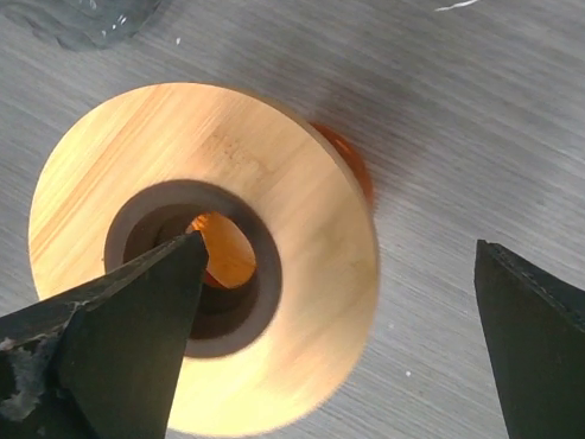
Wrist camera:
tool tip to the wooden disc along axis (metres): 0.032
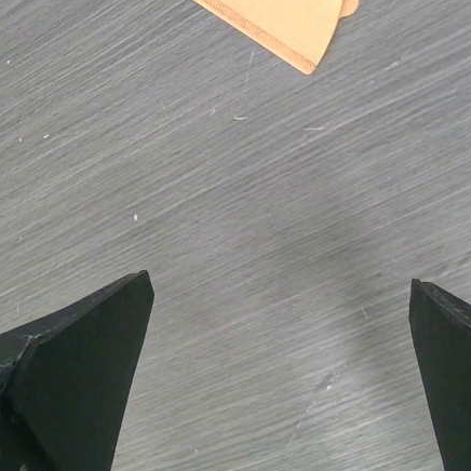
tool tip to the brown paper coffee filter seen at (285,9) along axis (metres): 0.212
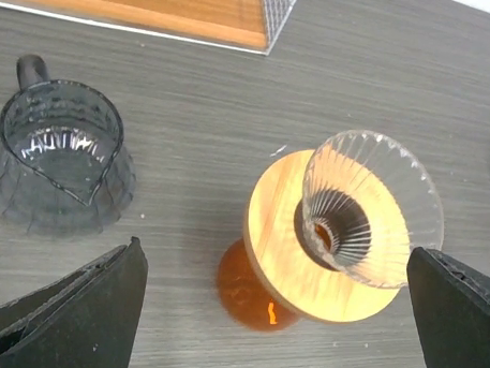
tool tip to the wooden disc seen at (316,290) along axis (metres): 0.061
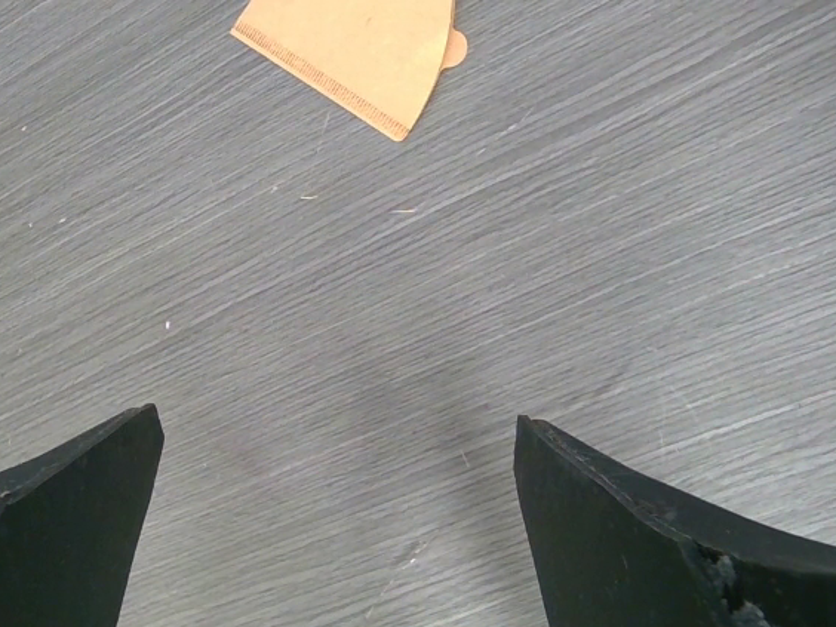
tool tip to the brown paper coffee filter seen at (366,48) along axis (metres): 0.230
